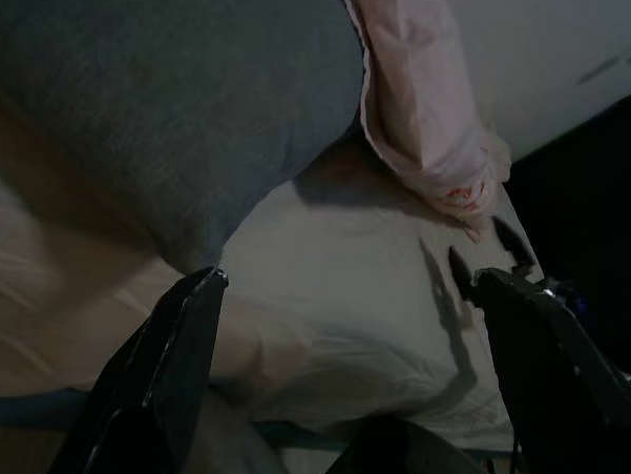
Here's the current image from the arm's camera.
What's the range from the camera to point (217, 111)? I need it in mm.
232 mm.

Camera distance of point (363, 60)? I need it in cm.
42.2 cm.

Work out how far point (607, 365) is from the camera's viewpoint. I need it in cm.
7.3 cm.

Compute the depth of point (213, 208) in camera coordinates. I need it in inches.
8.5 in.

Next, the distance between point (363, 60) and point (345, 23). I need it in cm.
4.0 cm.

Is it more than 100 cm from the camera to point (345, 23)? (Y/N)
N.

